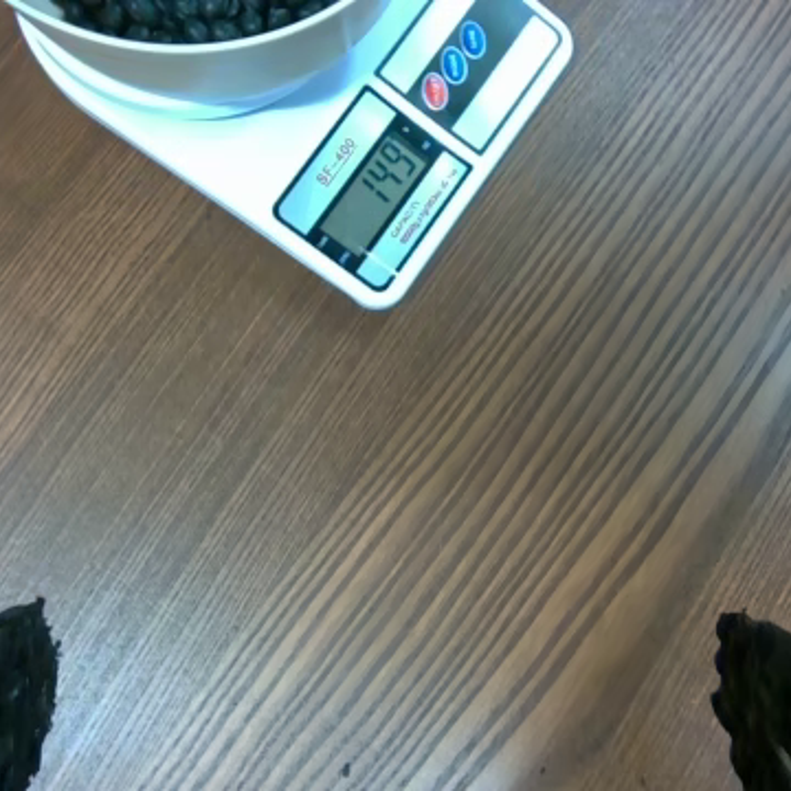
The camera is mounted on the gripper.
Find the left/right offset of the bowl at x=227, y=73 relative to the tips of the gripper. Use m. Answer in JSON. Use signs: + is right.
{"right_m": -0.051}
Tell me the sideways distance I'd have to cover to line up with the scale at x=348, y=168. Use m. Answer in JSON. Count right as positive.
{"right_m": -0.022}
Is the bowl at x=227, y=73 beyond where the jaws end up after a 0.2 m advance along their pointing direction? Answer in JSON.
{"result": false}
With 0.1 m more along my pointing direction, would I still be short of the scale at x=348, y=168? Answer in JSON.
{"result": true}
